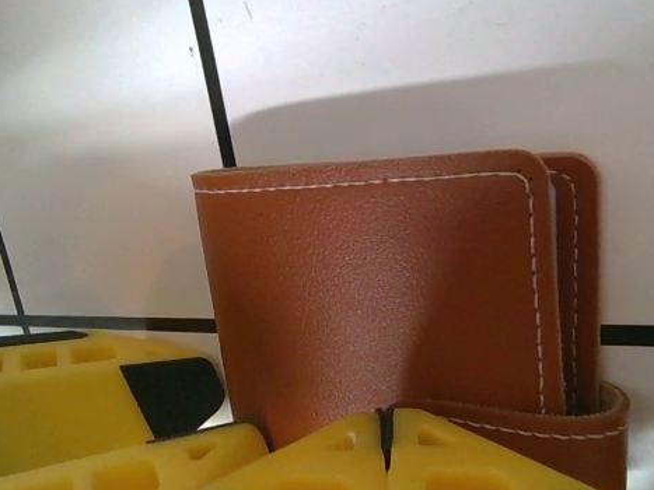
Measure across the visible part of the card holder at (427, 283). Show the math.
Real size ≈ 7.4 cm
Edge pixels: (223, 350), (596, 325)
Size in the image = √((596 − 223)² + (350 − 325)²) = 374 px
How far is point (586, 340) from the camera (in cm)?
9.6
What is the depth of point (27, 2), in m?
0.142
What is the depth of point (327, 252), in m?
0.099
